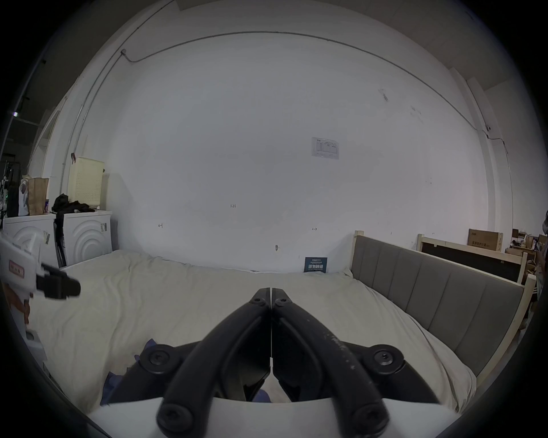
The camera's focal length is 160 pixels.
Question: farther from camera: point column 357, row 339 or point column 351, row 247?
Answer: point column 351, row 247

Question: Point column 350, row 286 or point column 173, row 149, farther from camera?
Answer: point column 173, row 149

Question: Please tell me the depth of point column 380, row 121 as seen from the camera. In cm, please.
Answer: 115

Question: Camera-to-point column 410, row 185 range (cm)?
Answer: 118

